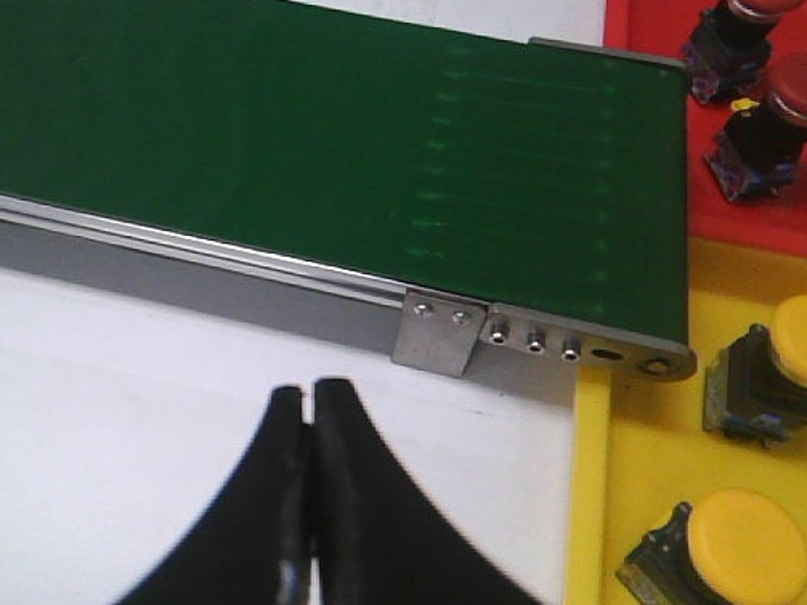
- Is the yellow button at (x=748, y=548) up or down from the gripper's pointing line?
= down
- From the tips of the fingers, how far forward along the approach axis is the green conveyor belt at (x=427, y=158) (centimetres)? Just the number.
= 24.4
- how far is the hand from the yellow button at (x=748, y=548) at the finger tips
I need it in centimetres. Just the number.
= 21.1
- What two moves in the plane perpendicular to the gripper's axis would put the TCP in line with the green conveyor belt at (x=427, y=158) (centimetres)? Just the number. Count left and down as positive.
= [-4.9, 2.3]
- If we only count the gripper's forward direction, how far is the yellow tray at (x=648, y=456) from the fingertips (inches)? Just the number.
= 7.7
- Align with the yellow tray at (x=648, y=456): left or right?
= right
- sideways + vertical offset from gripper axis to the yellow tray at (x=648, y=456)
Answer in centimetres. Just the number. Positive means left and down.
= [-14.6, 14.5]
